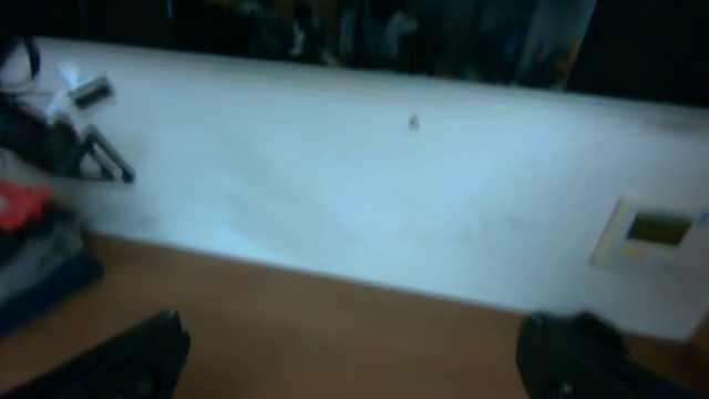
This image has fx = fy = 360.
Which is nearer to the camera, would you say: point column 42, row 356 or point column 134, row 83? Reply in plain English. Answer: The nearer one is point column 42, row 356.
Which one is farther, camera-wise: point column 574, row 104 or point column 175, row 42? Reply in plain English. Answer: Point column 175, row 42 is farther.
how far away is point column 593, row 374 from the camera in this shot
(in centimeters) Reply in plain English. Answer: 6.7 cm from the camera.
